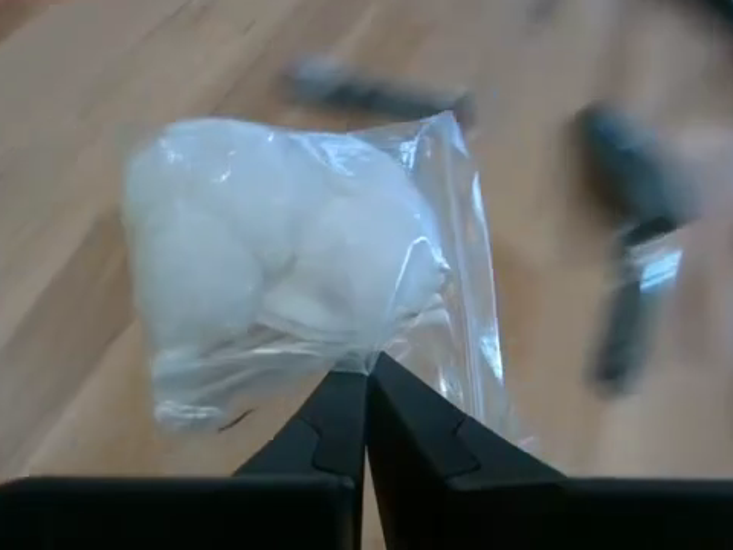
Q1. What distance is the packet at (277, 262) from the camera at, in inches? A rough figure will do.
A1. 5

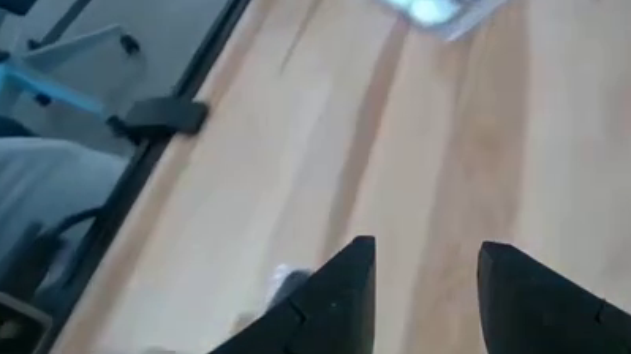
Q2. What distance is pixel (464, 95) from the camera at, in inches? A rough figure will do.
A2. 13

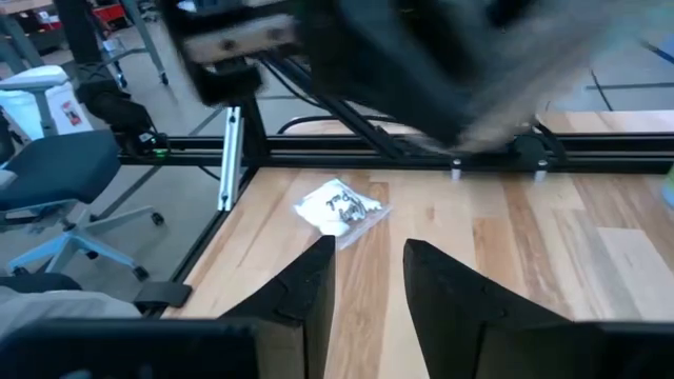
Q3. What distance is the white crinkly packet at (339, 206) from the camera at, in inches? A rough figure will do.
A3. 17

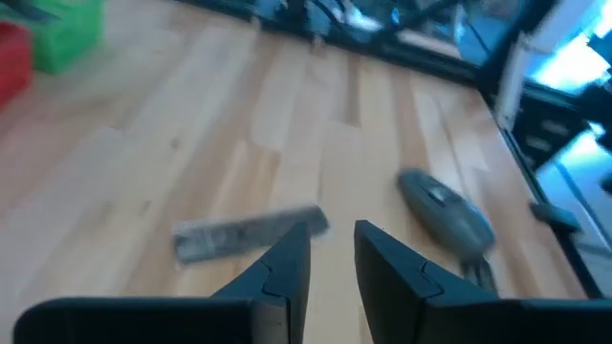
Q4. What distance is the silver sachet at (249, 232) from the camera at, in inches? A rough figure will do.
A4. 10

